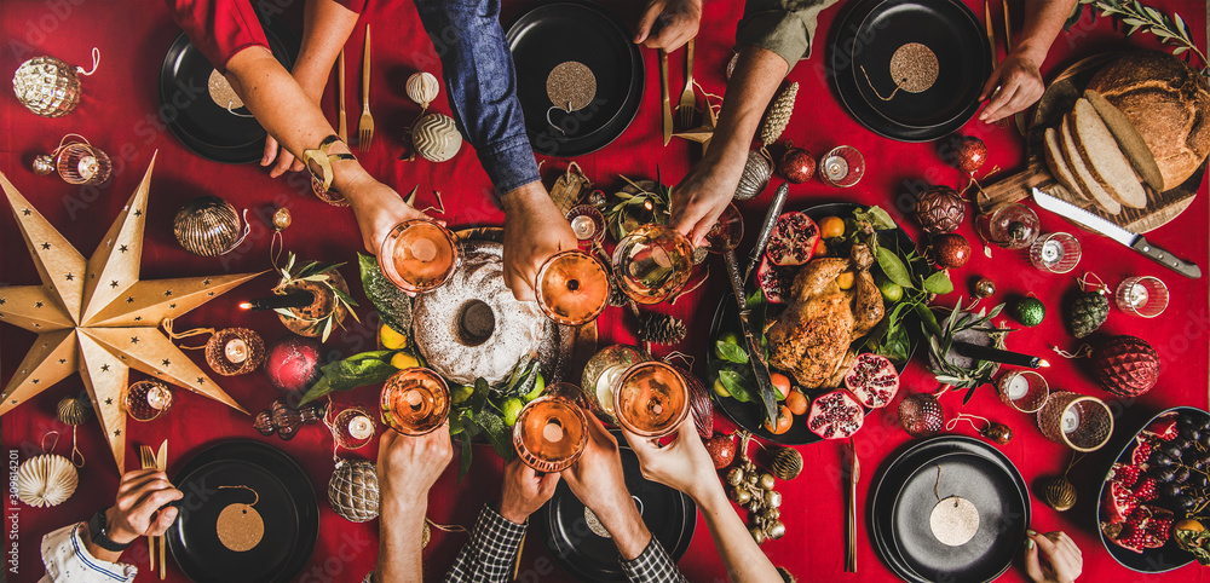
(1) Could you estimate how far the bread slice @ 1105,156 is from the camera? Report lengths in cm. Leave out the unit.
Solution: 81.9
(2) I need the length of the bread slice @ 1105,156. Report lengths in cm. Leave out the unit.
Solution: 17.4
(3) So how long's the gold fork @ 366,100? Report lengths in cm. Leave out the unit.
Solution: 18.6
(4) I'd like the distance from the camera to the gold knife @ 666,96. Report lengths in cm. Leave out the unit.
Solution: 84.4
